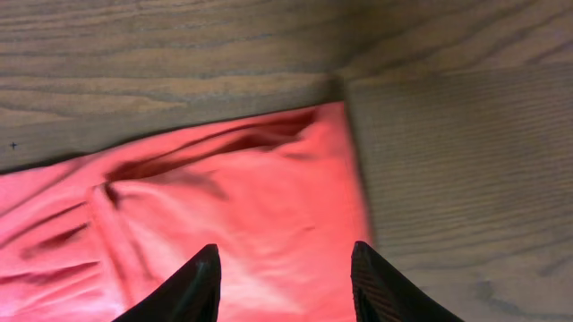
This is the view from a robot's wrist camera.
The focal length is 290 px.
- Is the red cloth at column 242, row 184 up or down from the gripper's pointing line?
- down
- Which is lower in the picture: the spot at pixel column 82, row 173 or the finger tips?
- the finger tips
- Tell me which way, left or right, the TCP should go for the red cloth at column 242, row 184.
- left
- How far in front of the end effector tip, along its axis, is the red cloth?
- approximately 13.6 cm
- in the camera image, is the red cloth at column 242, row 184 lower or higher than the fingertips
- higher
